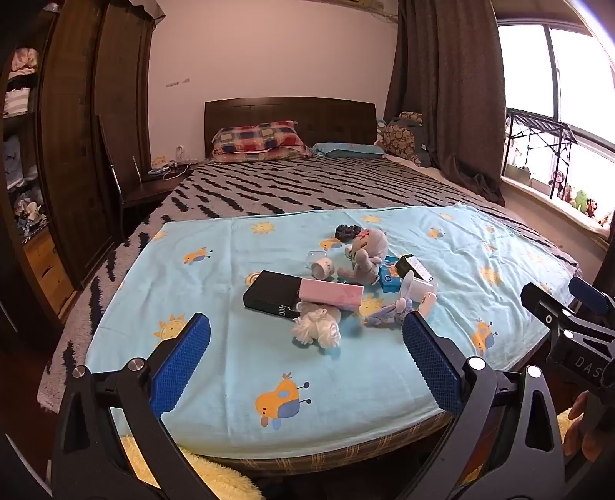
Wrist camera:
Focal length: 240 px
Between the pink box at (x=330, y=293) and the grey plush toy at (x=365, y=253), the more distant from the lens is the grey plush toy.
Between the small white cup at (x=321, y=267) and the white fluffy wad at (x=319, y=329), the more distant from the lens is the small white cup.
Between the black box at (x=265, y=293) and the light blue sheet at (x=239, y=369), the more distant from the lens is the black box.
